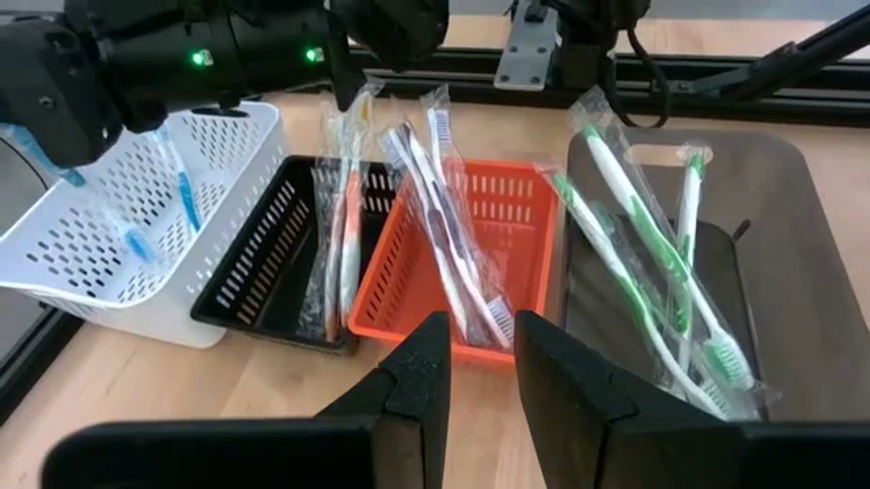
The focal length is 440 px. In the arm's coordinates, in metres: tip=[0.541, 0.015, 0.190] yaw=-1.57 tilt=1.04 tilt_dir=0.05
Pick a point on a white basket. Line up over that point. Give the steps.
White basket: pixel (82, 279)
Where the gripper would land: (489, 487)
Error right in the image ≈ -0.311 m
Error up in the image ≈ 0.148 m
Image right, in the arm's axes = (cos(yaw), sin(yaw)) = (cos(-1.57), sin(-1.57)) = (0.001, -1.000)
Image up, in the arm's axes = (-sin(yaw), cos(yaw)) = (1.000, 0.001)
Move = error right · image right + error up · image up = -0.311 · (0.001, -1.000) + 0.148 · (1.000, 0.001) = (0.148, 0.311) m
Goal = tip + move = (0.541, 0.015) + (0.148, 0.311) = (0.689, 0.326) m
Distance to move = √(0.148² + 0.311²) = 0.344 m
Lined up before the move (within 0.02 m)? 0.344 ≥ 0.02, so no
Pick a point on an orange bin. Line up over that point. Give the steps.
Orange bin: pixel (532, 204)
Where the gripper would land: (489, 487)
Error right in the image ≈ 0.046 m
Error up in the image ≈ 0.183 m
Image right, in the arm's axes = (cos(yaw), sin(yaw)) = (cos(-1.57), sin(-1.57)) = (0.001, -1.000)
Image up, in the arm's axes = (-sin(yaw), cos(yaw)) = (1.000, 0.001)
Move = error right · image right + error up · image up = 0.046 · (0.001, -1.000) + 0.183 · (1.000, 0.001) = (0.183, -0.046) m
Goal = tip + move = (0.541, 0.015) + (0.183, -0.046) = (0.724, -0.031) m
Distance to move = √(0.183² + (-0.046)²) = 0.189 m
Lined up before the move (within 0.02 m)? 0.189 ≥ 0.02, so no
